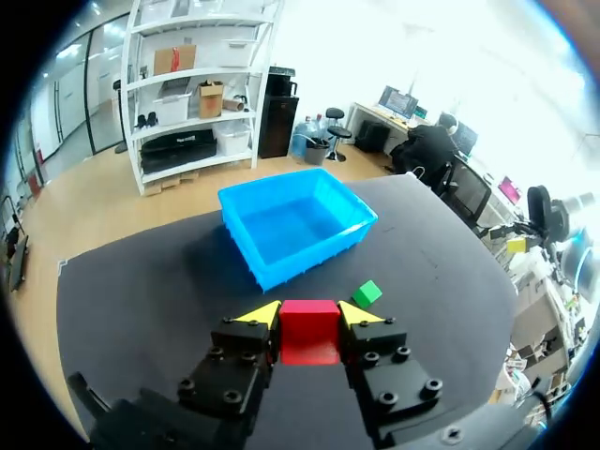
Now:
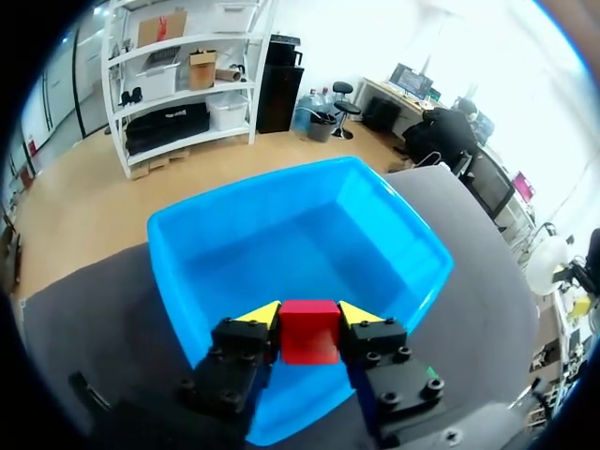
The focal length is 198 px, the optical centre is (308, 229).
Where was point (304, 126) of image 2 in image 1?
[300, 151]
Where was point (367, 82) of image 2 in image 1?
[357, 107]
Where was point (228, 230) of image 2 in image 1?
[253, 204]
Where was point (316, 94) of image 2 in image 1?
[311, 120]
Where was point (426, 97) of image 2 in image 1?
[412, 116]
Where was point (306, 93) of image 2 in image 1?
[301, 120]
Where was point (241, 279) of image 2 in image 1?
[259, 229]
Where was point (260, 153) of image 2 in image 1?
[261, 176]
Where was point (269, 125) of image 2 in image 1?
[269, 150]
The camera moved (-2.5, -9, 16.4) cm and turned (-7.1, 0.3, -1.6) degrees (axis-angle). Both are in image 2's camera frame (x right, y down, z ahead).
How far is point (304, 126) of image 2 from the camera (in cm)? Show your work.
Same point in image 1: (300, 151)
Lens distortion: too large to triangulate
Depth by eye ≈ 175.0 cm
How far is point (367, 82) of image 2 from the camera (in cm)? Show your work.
Same point in image 1: (357, 107)
Lens distortion: too large to triangulate
Depth by eye ≈ 186.2 cm
